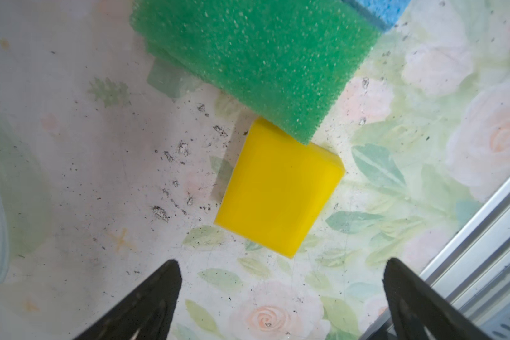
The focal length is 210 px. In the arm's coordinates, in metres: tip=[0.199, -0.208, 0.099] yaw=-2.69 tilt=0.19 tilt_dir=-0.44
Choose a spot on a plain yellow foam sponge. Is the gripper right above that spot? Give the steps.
Plain yellow foam sponge: at (286, 177)
Spot straight below the gripper: (292, 198)
Error right in the image ≈ -0.005 m
Error up in the image ≈ 0.016 m
Image right, in the arm's axes = (cos(yaw), sin(yaw)) = (cos(-2.69), sin(-2.69)) = (-0.900, -0.436)
Image up, in the arm's axes = (-sin(yaw), cos(yaw)) = (0.436, -0.900)
Move = error right * image right + error up * image up = -0.005 * (-0.900, -0.436) + 0.016 * (0.436, -0.900) = (0.011, -0.012) m
Target = tip + move = (0.199, -0.208) + (0.011, -0.012) = (0.210, -0.220) m
Length of the move = sqrt(0.011^2 + (-0.012)^2) = 0.016 m
Lined up (within 0.02 m)? 0.016 < 0.02, so yes
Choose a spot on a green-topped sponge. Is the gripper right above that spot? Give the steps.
Green-topped sponge: at (258, 31)
Spot straight below the gripper: (292, 198)
Error right in the image ≈ -0.016 m
Error up in the image ≈ 0.099 m
Image right, in the arm's axes = (cos(yaw), sin(yaw)) = (cos(-2.69), sin(-2.69)) = (-0.900, -0.436)
Image up, in the arm's axes = (-sin(yaw), cos(yaw)) = (0.436, -0.900)
Move = error right * image right + error up * image up = -0.016 * (-0.900, -0.436) + 0.099 * (0.436, -0.900) = (0.058, -0.082) m
Target = tip + move = (0.199, -0.208) + (0.058, -0.082) = (0.257, -0.290) m
Length of the move = sqrt(0.058^2 + (-0.082)^2) = 0.100 m
Lined up (within 0.02 m)? 0.100 >= 0.02, so no
